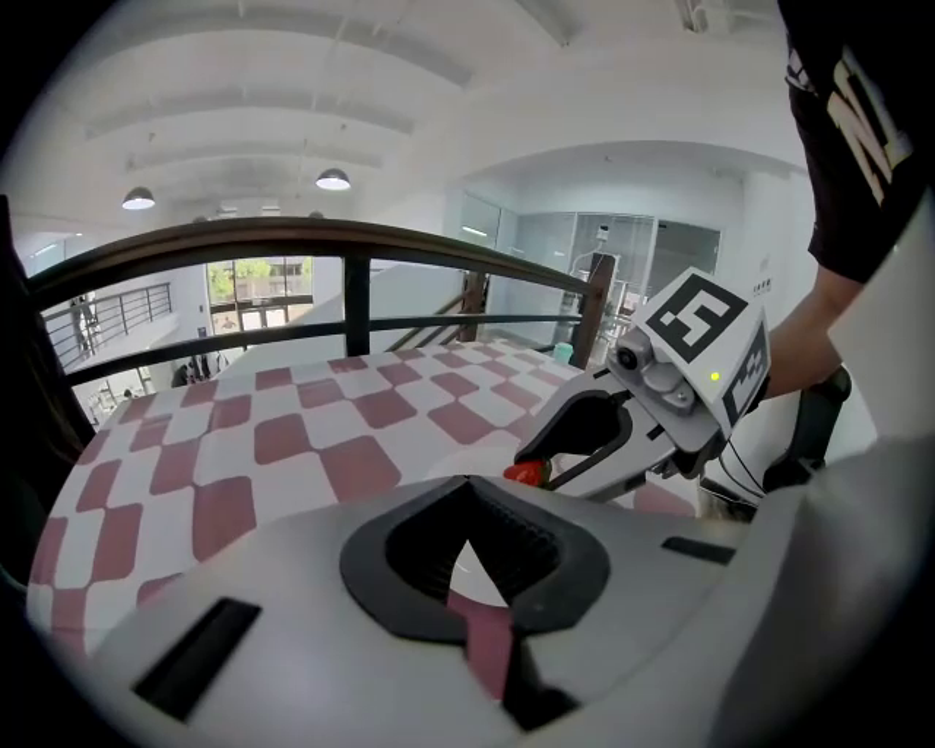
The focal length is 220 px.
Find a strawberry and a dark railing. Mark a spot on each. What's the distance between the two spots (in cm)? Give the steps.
Strawberry: pixel (525, 472), depth ≈ 15.1 cm
Dark railing: pixel (291, 241), depth ≈ 32.1 cm
Offset in the image plane ≈ 49.8 cm
Depth offset = 32.1 - 15.1 = 17.0 cm
Distance = sqrt(offset in the image plane^2 + depth offset^2) = sqrt(49.8^2 + 17.0^2) = 52.6 cm
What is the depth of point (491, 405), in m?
0.353
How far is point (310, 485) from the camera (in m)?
0.167
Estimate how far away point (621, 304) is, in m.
3.011
